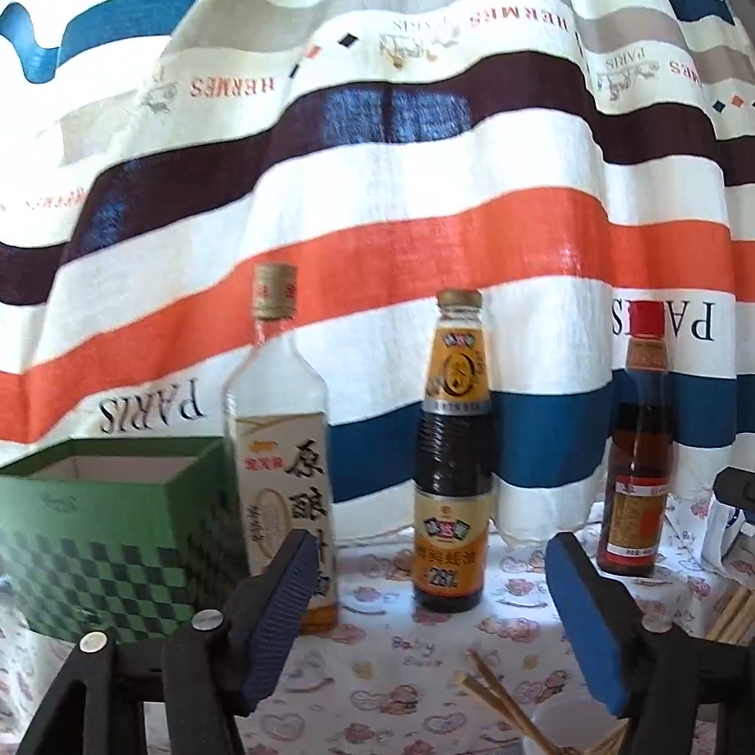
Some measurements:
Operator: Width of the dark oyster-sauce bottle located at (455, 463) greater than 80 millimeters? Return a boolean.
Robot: false
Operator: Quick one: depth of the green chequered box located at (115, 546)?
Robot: 20 centimeters
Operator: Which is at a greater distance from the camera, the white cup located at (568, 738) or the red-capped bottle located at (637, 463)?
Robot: the red-capped bottle
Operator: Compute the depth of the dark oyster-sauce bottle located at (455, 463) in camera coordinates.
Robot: 30 centimeters
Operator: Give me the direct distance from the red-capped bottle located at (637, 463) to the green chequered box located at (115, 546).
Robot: 41 centimeters
